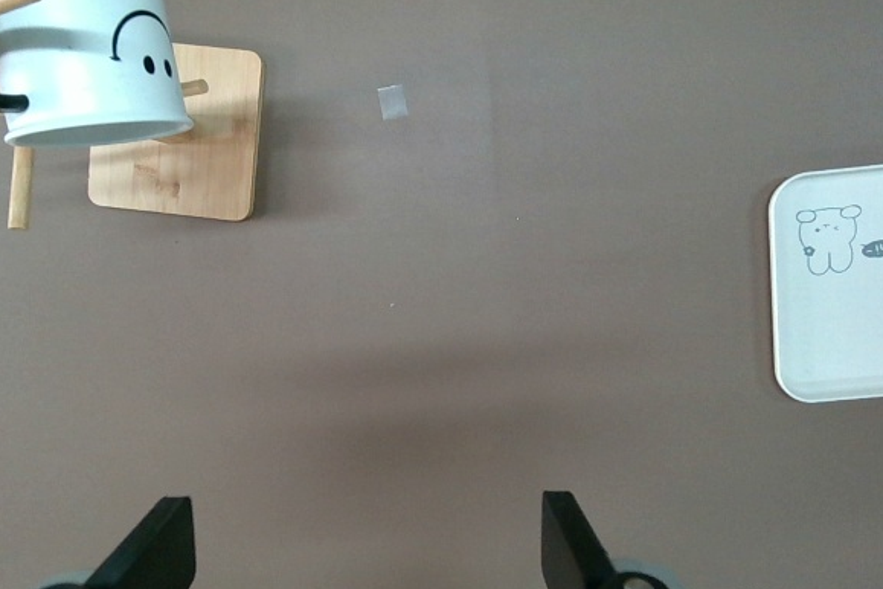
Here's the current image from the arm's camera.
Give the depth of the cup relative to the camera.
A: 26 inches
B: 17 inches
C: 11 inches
C
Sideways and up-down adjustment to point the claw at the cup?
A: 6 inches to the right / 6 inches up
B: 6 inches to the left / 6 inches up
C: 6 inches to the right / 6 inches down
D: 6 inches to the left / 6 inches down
B
